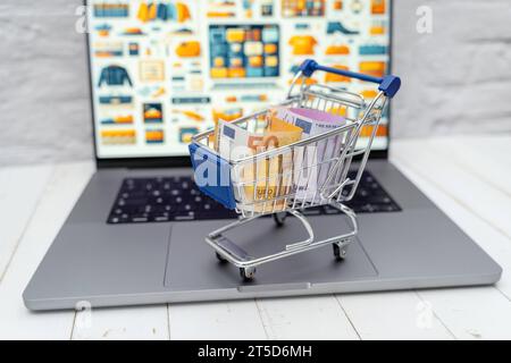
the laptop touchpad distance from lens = 90.1 cm
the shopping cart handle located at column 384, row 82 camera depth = 83.1 cm
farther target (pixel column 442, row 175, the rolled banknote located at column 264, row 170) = pixel column 442, row 175
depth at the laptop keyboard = 99.3 cm
